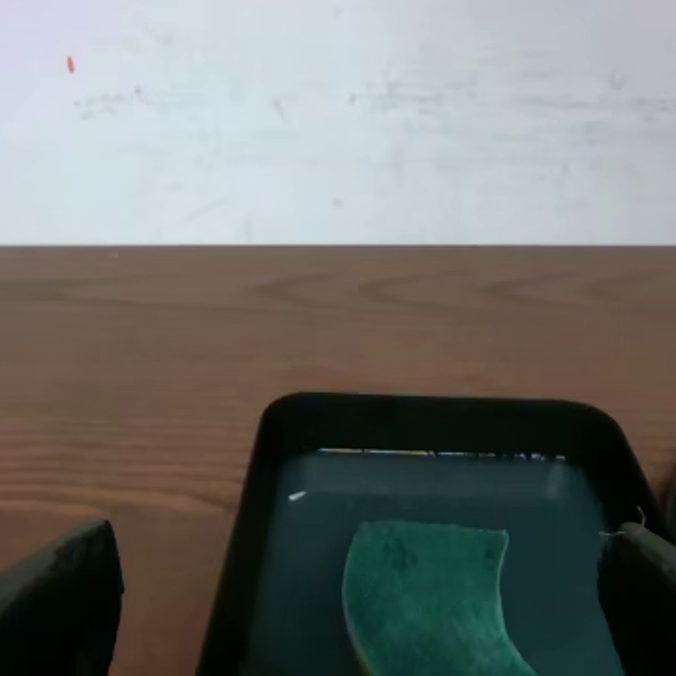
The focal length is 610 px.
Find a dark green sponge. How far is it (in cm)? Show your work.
Pixel: (423, 566)
Edges: (344, 599), (500, 599)
Span in the image = 500 - 344 = 156 px
Physical span ≈ 6.1 cm
Distance = focal length · physical span / span in the image = 610 · 6.1 / 156 = 23.9 cm
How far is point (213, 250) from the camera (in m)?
0.581
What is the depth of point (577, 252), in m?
0.595
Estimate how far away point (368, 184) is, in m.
0.584
